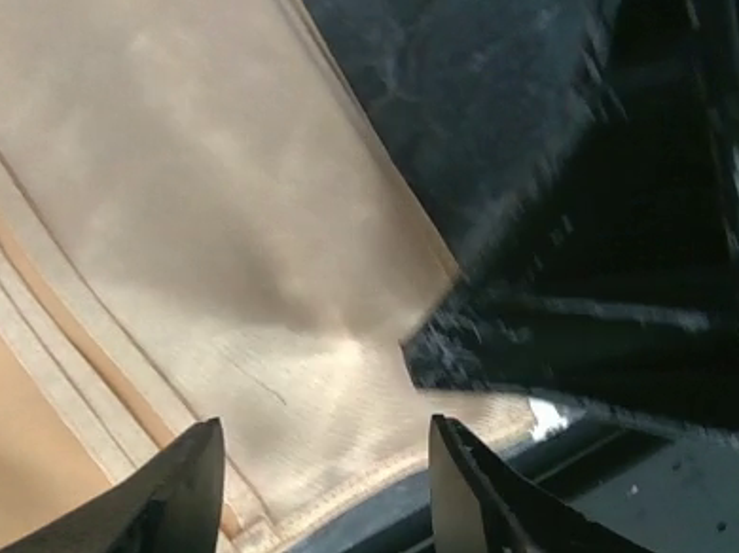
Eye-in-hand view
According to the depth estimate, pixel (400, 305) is 221 mm from the camera.
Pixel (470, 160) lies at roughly 219 mm from the camera.
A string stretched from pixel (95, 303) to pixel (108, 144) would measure 43 mm.
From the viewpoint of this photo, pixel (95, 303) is 202 mm away.
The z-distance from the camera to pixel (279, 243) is 211 mm.
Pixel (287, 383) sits 216 mm from the camera.
